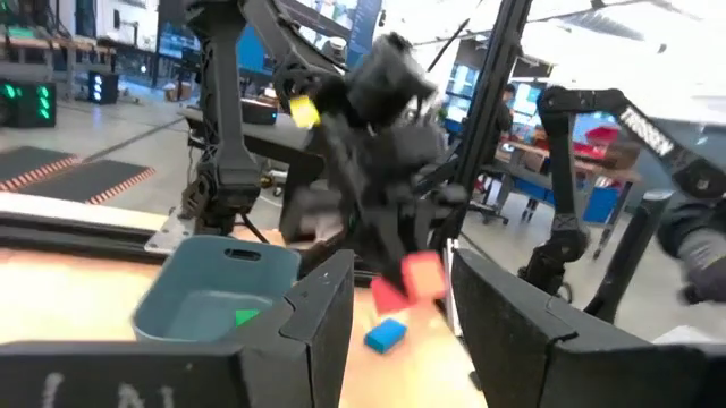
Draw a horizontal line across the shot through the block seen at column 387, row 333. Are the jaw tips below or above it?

Above.

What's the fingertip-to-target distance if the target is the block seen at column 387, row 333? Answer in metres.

About 0.393 metres.

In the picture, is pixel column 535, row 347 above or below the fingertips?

Below.

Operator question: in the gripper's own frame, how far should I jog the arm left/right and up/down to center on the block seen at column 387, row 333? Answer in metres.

0.016 metres right; 0.260 metres down.

